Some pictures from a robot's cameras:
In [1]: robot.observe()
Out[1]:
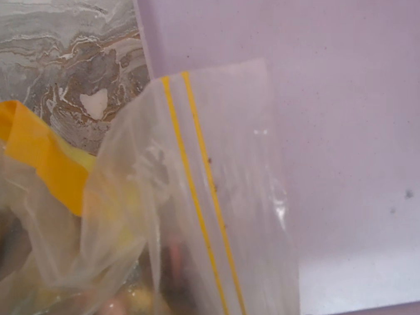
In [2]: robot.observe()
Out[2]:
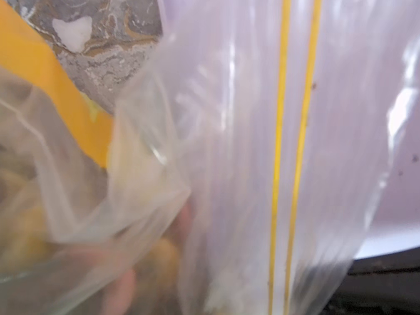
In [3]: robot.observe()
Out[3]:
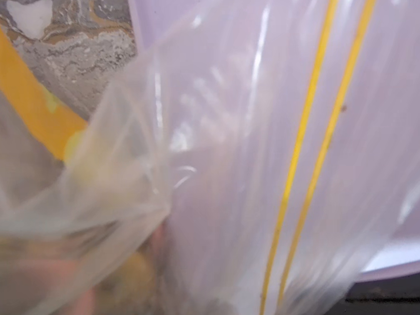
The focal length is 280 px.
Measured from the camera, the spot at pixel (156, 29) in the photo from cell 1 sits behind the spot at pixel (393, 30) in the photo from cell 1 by 5.1 centimeters.
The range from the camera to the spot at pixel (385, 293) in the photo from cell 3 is 6.9 centimeters.
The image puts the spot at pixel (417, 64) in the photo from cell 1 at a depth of 12.4 centimeters.
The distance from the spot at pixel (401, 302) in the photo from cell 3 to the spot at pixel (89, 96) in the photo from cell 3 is 15.2 centimeters.
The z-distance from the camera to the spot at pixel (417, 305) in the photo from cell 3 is 6.1 centimeters.
